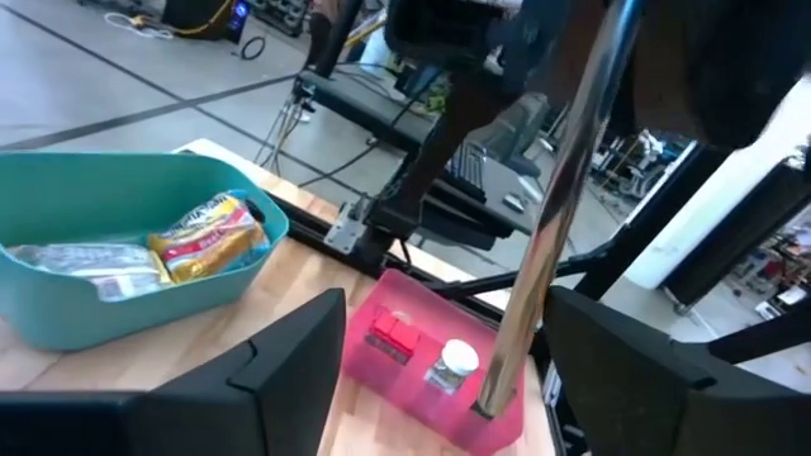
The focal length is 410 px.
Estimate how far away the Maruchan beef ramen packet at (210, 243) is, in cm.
47.2
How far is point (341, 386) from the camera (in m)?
0.508
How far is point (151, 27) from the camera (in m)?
3.702
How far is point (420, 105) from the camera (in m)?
1.220
